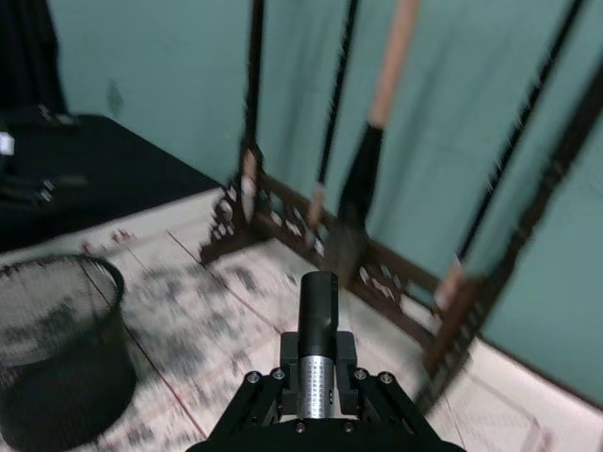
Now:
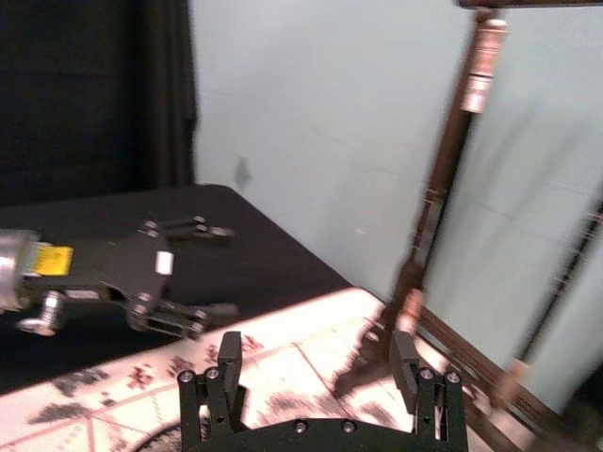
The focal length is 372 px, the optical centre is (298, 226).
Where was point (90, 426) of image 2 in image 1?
out of view
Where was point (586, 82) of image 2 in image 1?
out of view
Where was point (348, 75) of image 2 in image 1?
out of view
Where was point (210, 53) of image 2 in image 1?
out of view
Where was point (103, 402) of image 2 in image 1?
out of view
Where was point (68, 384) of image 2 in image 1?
out of view
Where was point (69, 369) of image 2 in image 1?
out of view
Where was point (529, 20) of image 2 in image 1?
out of view
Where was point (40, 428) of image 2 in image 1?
out of view
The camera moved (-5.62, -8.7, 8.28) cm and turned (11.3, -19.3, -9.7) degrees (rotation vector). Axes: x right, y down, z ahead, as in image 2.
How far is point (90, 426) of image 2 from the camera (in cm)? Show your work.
Same point in image 1: out of view, so can't triangulate
Estimated depth ≈ 29.8 cm
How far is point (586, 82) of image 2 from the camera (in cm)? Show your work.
Same point in image 1: out of view, so can't triangulate
Estimated depth ≈ 28.5 cm
